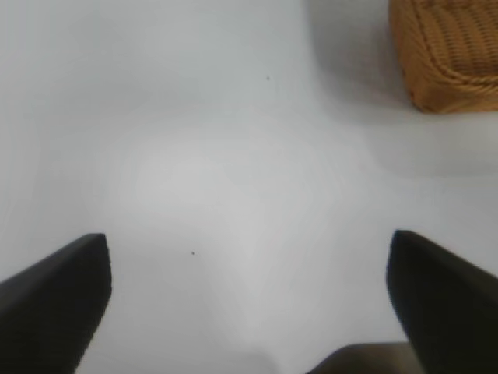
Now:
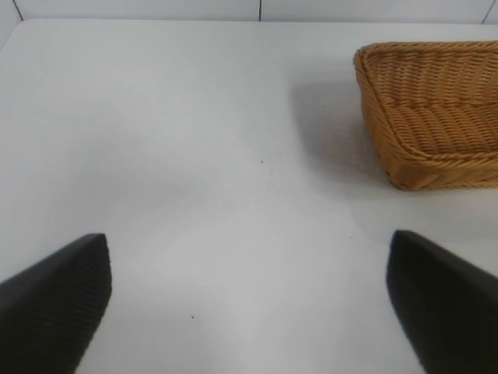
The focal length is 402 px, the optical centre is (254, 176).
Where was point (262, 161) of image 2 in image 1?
[267, 75]
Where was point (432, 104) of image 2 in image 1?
[471, 5]
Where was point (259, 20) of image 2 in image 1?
out of view
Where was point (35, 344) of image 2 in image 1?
on the gripper
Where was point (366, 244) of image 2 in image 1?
[379, 175]
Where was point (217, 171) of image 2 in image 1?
[215, 87]
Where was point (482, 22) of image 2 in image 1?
out of view
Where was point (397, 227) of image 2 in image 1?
[415, 155]
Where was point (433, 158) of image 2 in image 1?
[470, 82]
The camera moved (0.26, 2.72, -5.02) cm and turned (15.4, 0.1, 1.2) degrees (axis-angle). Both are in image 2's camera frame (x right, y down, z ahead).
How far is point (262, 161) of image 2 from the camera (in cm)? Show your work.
Match in image 1: (267, 75)
Lens distortion: small
Corrected for the turn = (267, 75) rotated by (-15.4, -0.1, -1.2) degrees = (265, 185)
Disparity in y = 185 - 161 = 24 px
Pixels from centre = 185 - 176 = 9 px
Depth = (focal length × move down - pixels from centre × move ahead) / disparity = (402 × 2.72 - 9 × (-5.02)) / 24 = (1093.44 - (-45.18)) / 24 = 1138.62 / 24 = 47.4 cm
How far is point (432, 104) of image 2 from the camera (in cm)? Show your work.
Match in image 1: (471, 5)
Lens distortion: small
Corrected for the turn = (471, 5) rotated by (-15.4, -0.1, -1.2) degrees = (452, 118)
Disparity in x = 452 - 432 = 20 px
Pixels from centre = 452 - 254 = 198 px
Depth = (focal length × move right - pixels from centre × move ahead) / disparity = (402 × 0.26 - 198 × (-5.02)) / 20 = (104.52 - (-993.96)) / 20 = 1098.48 / 20 = 54.9 cm
